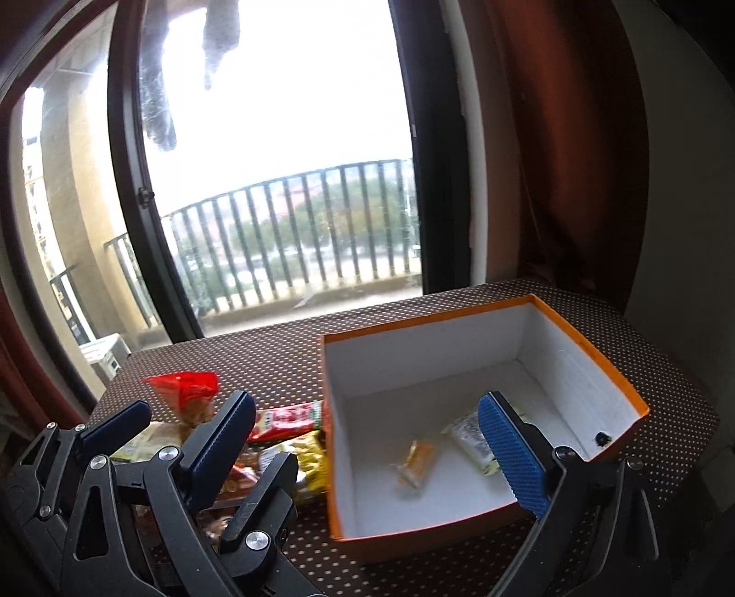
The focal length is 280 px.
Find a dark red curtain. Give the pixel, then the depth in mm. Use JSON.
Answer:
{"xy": [573, 160], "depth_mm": 369}

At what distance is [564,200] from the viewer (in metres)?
0.43

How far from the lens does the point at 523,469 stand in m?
0.07

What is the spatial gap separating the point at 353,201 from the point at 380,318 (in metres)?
0.34

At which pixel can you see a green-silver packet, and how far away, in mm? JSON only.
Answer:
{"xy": [471, 442], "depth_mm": 271}

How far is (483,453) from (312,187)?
675 mm

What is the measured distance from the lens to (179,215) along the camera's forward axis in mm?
615

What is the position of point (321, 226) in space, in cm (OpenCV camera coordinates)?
(-11.7, -23.7, 72.9)

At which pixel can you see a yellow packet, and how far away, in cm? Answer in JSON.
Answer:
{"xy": [308, 457], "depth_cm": 27.2}

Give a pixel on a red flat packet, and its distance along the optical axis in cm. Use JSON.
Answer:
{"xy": [288, 417], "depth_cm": 35.6}

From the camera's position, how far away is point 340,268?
806mm

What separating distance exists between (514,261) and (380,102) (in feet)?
1.70

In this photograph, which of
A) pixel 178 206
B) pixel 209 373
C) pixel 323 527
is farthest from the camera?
pixel 178 206

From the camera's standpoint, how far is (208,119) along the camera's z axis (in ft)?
1.62

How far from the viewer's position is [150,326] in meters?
2.03

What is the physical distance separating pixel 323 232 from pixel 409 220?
23.7 cm

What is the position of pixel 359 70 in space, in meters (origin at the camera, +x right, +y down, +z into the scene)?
(-0.015, -0.580, 0.489)

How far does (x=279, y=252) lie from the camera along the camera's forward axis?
29.49 inches

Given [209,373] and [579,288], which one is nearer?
[209,373]

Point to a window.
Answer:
(274, 183)

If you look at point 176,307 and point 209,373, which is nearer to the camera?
point 209,373

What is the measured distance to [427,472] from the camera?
27.0 centimetres

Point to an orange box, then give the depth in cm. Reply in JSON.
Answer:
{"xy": [593, 354], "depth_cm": 23.3}
